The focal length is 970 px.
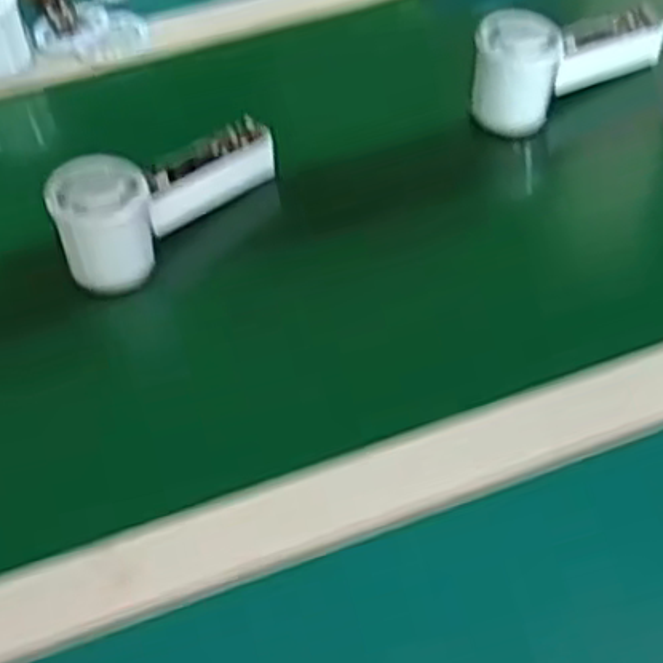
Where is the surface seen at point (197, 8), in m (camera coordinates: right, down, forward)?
(-0.109, -0.263, 0.804)

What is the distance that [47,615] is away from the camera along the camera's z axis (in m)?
0.461

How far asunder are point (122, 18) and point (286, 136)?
0.168 m

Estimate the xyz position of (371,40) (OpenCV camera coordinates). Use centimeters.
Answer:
(3.4, -24.3, 82.1)

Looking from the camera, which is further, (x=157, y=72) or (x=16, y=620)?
(x=157, y=72)

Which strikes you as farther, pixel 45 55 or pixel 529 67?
pixel 45 55

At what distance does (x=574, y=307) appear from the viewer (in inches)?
45.71

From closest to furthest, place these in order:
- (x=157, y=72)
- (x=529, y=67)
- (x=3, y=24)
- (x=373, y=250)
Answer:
(x=529, y=67), (x=3, y=24), (x=157, y=72), (x=373, y=250)

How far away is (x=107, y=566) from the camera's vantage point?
471 millimetres

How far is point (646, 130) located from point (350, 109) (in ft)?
1.282

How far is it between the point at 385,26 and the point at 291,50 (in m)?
0.081

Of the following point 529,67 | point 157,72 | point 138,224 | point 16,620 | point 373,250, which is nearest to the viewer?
point 16,620

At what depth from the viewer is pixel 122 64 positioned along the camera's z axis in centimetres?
74.2

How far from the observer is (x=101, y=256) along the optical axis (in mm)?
583

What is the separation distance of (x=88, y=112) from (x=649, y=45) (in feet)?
1.441

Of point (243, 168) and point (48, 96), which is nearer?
point (243, 168)

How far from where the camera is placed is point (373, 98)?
0.846 meters

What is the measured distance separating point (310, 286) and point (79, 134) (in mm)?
249

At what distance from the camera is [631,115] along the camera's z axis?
3.472 feet

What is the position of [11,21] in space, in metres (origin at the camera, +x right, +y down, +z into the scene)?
(-0.232, -0.225, 0.720)

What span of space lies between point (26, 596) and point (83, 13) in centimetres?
48.6

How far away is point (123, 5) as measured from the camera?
810mm

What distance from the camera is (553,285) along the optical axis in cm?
115.3
